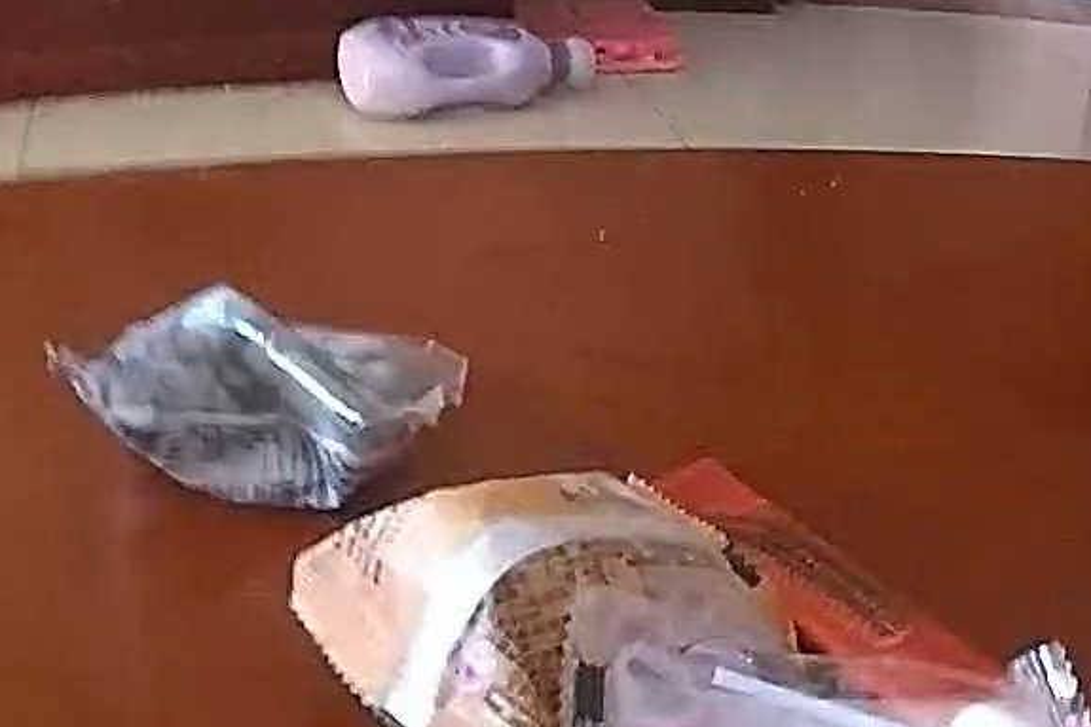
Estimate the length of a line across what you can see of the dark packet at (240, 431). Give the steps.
True size ≈ 4.3 cm
Edge pixels: (221, 499), (274, 313)
Apparent size = sqrt((274 - 221)^2 + (499 - 313)^2) = 193 px
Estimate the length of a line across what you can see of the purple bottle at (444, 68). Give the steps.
True size ≈ 29.9 cm
Edge pixels: (336, 68), (564, 68)
Apparent size = 564 - 336 = 228 px
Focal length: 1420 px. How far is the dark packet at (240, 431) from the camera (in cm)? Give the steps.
Depth = focal length * true size / apparent size = 1420 * 4.3 / 193 = 31.6 cm
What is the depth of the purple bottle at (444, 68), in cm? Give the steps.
Depth = focal length * true size / apparent size = 1420 * 29.9 / 228 = 186.2 cm
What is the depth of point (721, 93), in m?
1.885
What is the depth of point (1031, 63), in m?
2.101
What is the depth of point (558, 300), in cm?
41.0
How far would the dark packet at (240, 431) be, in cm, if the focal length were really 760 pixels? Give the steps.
Depth = focal length * true size / apparent size = 760 * 4.3 / 193 = 16.9 cm
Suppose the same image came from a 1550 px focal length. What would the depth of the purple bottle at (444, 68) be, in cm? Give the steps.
Depth = focal length * true size / apparent size = 1550 * 29.9 / 228 = 203.3 cm
